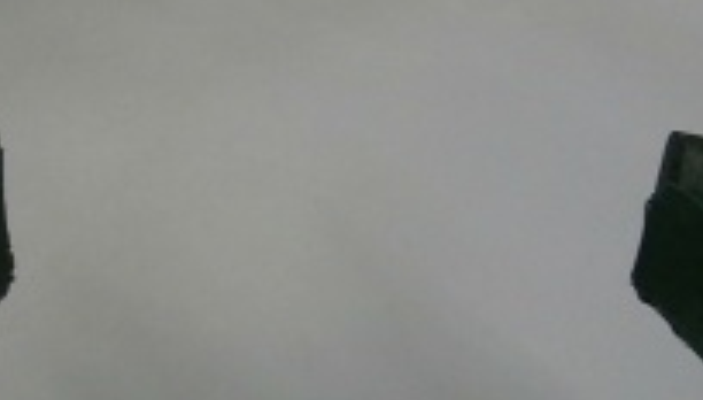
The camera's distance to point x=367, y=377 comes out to 7.6 in.
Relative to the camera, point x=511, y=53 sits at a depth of 11.3 in.
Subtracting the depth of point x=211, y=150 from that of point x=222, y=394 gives -1.9 in.
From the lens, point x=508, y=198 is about 9.4 in away.
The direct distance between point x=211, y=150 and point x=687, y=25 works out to 8.0 in.
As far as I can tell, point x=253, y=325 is 7.7 in from the camera.
